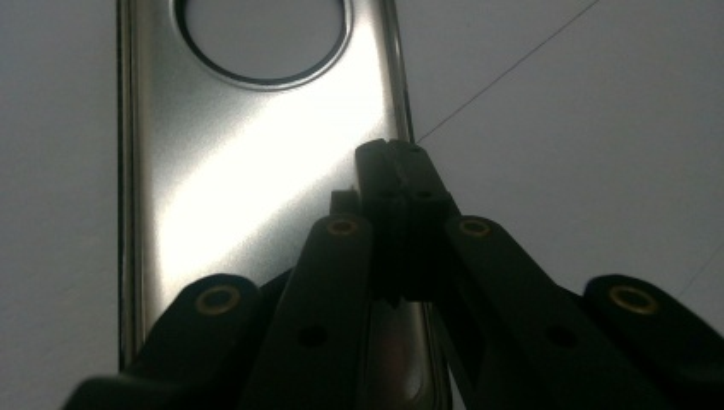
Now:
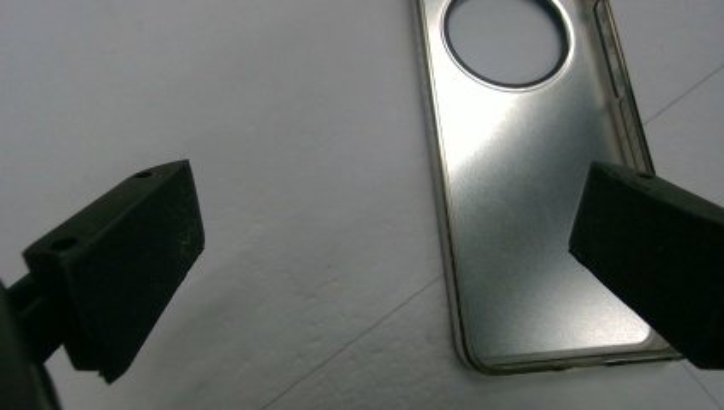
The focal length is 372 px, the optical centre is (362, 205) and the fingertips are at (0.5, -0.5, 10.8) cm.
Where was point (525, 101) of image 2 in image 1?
[288, 100]
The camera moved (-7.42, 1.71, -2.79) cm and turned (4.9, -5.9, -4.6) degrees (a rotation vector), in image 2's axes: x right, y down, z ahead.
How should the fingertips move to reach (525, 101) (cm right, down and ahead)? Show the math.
Same point in image 1: (288, 100)
Lens distortion: small
With the camera's turn undone = (288, 100) rotated by (-4.9, 5.9, 4.6) degrees = (335, 131)
Parallax in x = 335 - 525 = -190 px
Pixels from centre = 335 - 362 = -27 px
Depth = (focal length * move right - pixels from centre * move ahead) / parallax = (372 * (-7.42) - (-27) * (-2.79)) / (-190) = (-2760.24 - 75.33) / (-190) = -2835.57 / (-190) = 14.9 cm
Right of the camera = (x - centre x) * depth / focal length = (525 - 362) * 14.9 / 372 = 6.5 cm
Down from the camera = (y - centre y) * depth / focal length = (101 - 205) * 14.9 / 372 = -4.2 cm
Offset = (right, down, depth) - fingertips = (6.5, -4.2, 14.9) - (0.5, -0.5, 10.8) = (6.0, -3.7, 4.1) cm
Between the fingers? no
